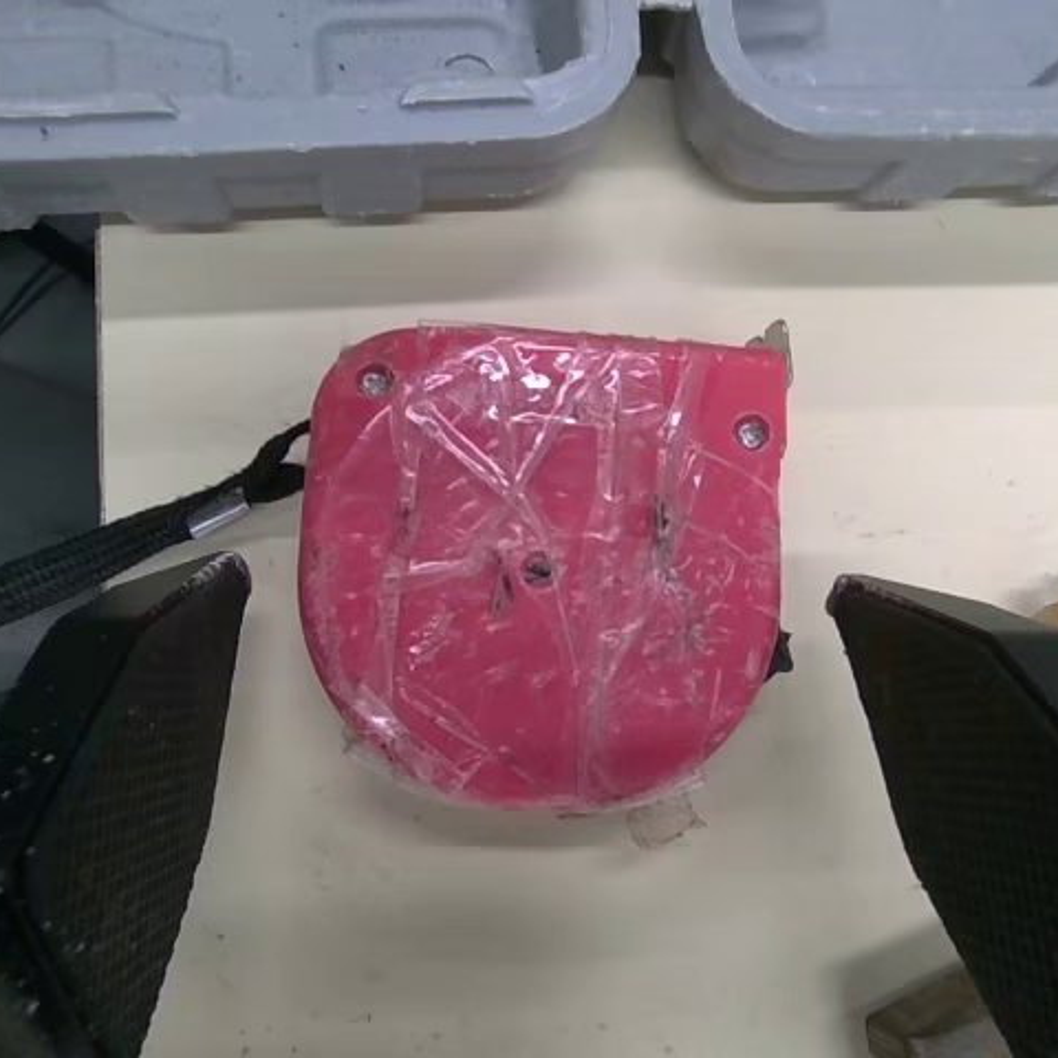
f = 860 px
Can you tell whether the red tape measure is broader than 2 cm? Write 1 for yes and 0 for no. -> 1
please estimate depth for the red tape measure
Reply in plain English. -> I'd estimate 9.2 cm.
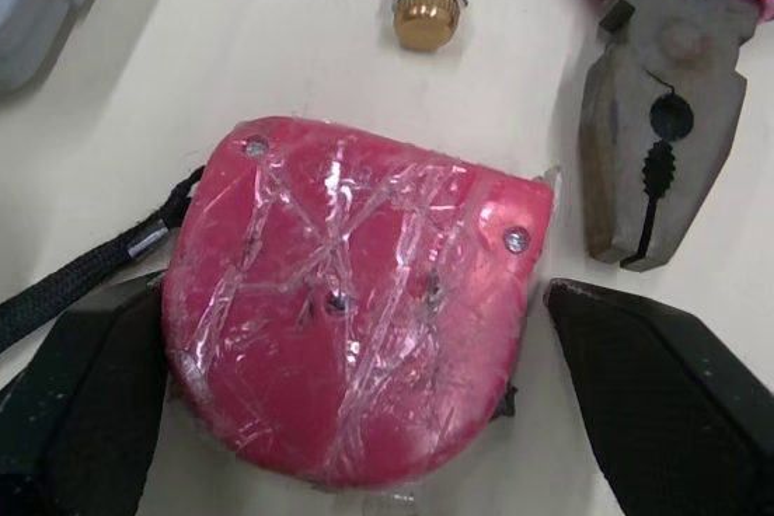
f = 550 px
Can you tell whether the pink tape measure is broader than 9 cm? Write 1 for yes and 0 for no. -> 0
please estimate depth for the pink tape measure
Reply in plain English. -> I'd estimate 8.1 cm.
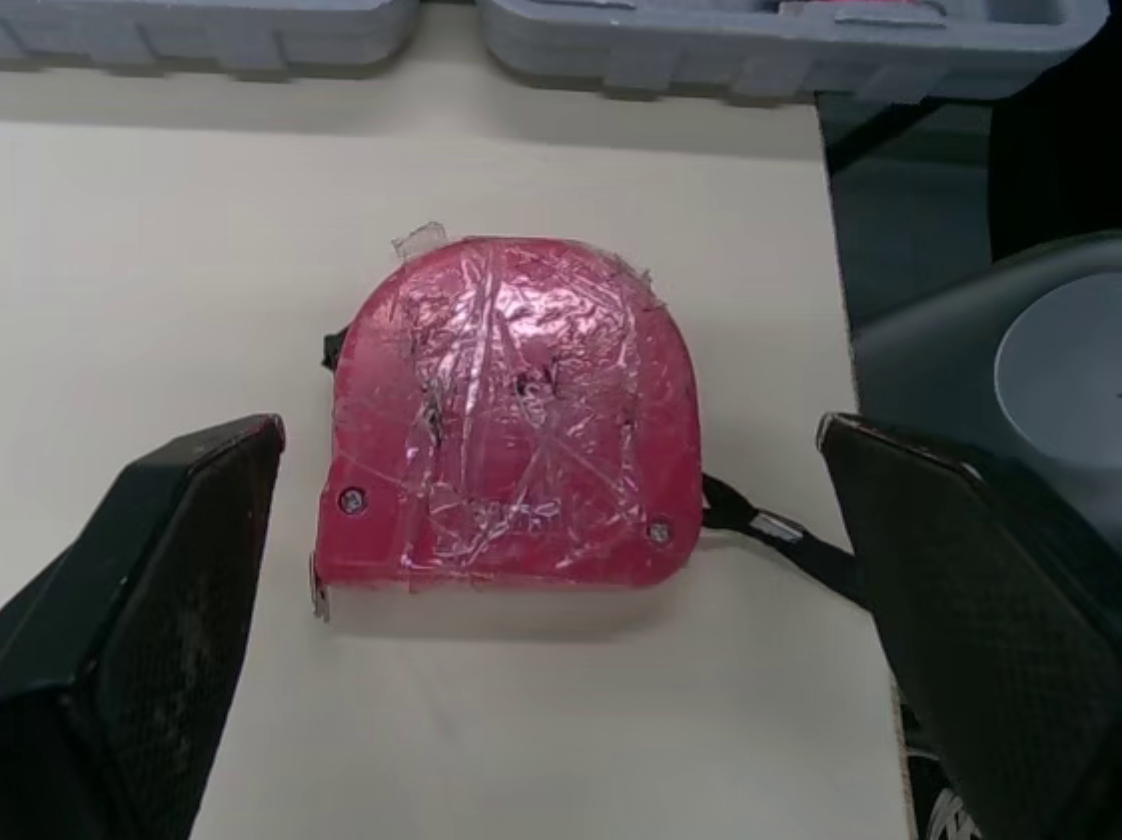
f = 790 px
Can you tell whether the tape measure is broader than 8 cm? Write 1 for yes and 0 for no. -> 0
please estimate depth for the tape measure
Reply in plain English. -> I'd estimate 12.1 cm.
